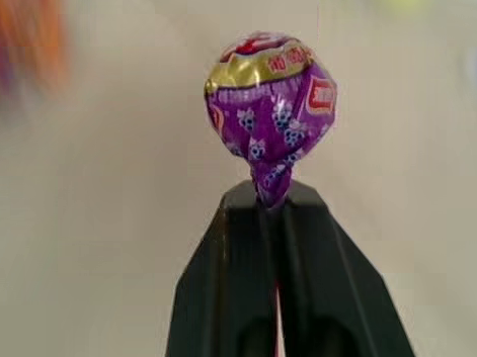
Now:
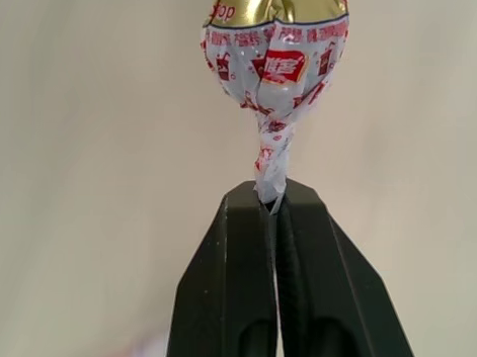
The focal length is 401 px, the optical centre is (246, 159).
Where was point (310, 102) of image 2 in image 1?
moved
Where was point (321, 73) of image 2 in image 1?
moved
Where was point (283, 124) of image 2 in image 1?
moved
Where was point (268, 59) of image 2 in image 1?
moved
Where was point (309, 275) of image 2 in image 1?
on the gripper
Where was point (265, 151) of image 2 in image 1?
moved
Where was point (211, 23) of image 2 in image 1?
moved
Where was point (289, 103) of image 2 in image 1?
moved
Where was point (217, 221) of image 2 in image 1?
on the gripper
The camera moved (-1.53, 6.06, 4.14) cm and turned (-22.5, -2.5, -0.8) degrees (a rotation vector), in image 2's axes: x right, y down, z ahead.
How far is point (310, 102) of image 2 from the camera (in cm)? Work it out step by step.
In image 1: it moved, so can't triangulate
Estimated depth ≈ 7.8 cm
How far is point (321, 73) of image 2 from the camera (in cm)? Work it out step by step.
In image 1: it moved, so can't triangulate
Estimated depth ≈ 7.7 cm
